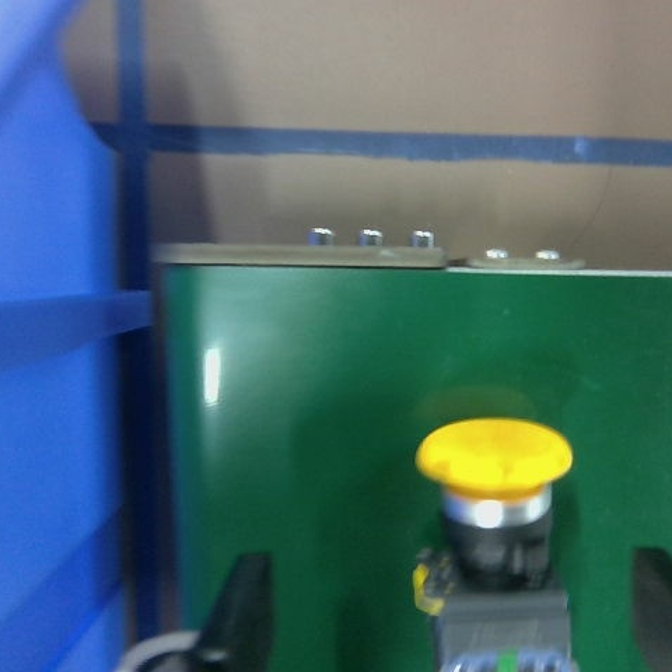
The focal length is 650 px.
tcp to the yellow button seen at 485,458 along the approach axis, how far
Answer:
0.9 centimeters.
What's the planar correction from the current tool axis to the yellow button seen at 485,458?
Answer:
Right: 1.0 centimeters, then up: 2.6 centimeters.
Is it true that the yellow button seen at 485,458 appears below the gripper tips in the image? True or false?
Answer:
False.
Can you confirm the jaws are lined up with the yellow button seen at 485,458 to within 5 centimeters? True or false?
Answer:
True.
